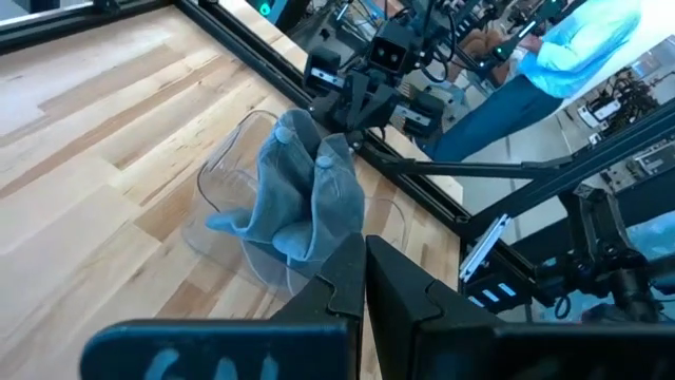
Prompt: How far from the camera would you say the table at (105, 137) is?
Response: Around 40.8 centimetres.

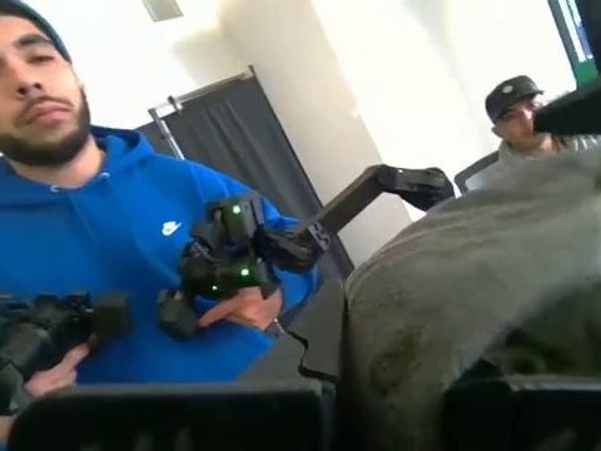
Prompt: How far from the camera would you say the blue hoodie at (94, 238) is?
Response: Around 66.5 centimetres.

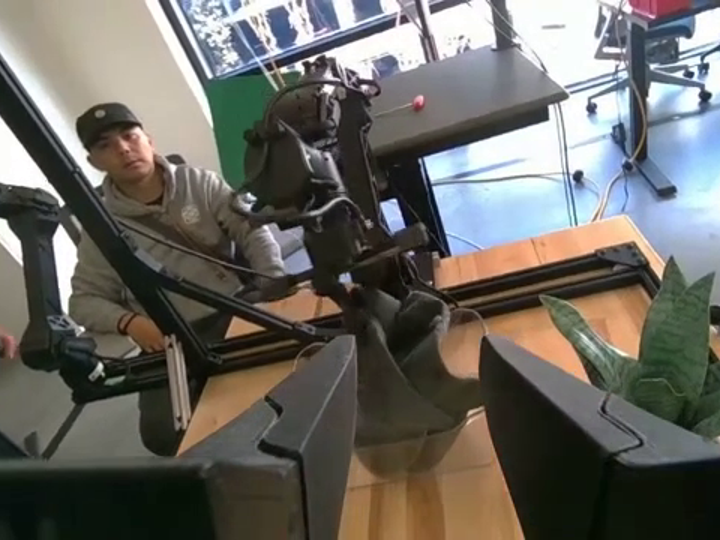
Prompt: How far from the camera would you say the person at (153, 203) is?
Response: Around 160.5 centimetres.

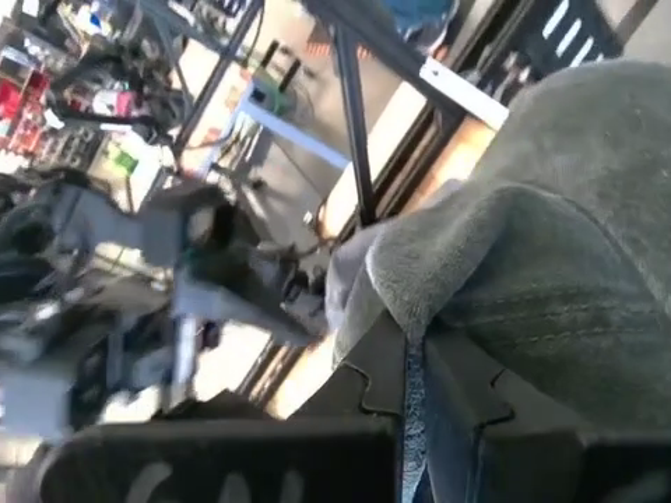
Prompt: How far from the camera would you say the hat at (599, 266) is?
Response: Around 10.7 centimetres.

